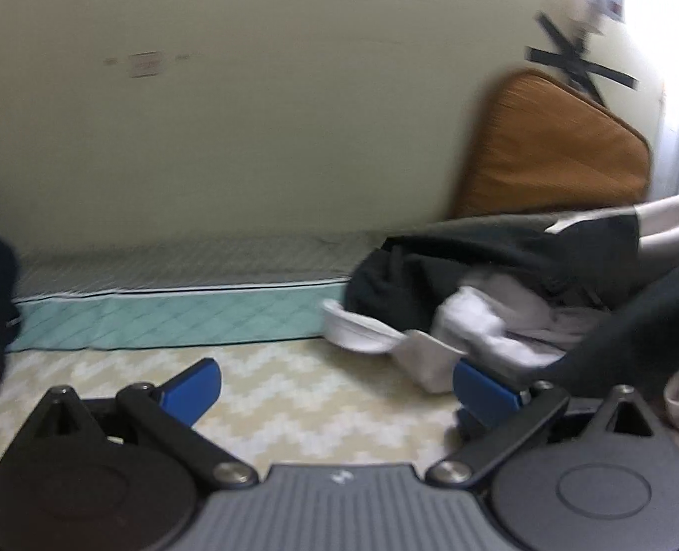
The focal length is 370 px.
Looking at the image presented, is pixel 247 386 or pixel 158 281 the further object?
pixel 158 281

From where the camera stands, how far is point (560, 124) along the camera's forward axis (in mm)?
349

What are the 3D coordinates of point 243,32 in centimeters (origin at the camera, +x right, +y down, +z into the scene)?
(-8.4, -21.3, 26.5)

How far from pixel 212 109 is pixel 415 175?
21.2 centimetres

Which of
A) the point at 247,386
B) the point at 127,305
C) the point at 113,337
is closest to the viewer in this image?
the point at 247,386

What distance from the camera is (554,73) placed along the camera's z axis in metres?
0.333

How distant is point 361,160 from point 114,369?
28.8cm

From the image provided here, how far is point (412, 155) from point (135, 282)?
0.305 metres

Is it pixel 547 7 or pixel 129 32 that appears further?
pixel 547 7

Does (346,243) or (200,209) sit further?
(346,243)

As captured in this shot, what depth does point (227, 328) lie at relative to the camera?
0.285 meters

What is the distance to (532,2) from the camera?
0.285 meters

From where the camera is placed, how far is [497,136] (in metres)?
0.347

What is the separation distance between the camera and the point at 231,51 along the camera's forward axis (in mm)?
272

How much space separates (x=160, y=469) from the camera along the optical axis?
57 mm

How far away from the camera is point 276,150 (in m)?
0.328

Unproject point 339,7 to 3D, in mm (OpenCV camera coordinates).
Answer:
(-1, -241, 269)

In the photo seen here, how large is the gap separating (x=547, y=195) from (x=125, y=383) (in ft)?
1.523

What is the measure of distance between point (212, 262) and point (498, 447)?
0.327 m

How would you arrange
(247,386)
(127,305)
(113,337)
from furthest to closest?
(127,305), (113,337), (247,386)

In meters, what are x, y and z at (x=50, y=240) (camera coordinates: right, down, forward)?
(-0.316, -0.037, 0.311)

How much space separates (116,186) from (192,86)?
12.1 centimetres

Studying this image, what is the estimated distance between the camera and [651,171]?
0.433 metres
